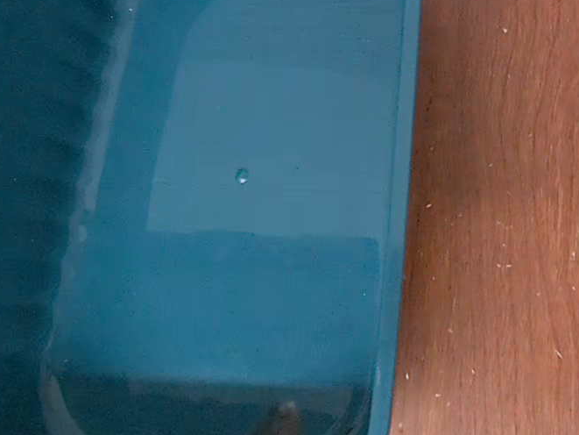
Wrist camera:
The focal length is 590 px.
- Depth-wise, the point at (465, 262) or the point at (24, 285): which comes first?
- The point at (465, 262).
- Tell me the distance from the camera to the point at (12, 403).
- 10.9 in.
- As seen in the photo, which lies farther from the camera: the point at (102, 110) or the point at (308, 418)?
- The point at (102, 110).
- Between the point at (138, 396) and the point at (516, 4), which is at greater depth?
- The point at (138, 396).
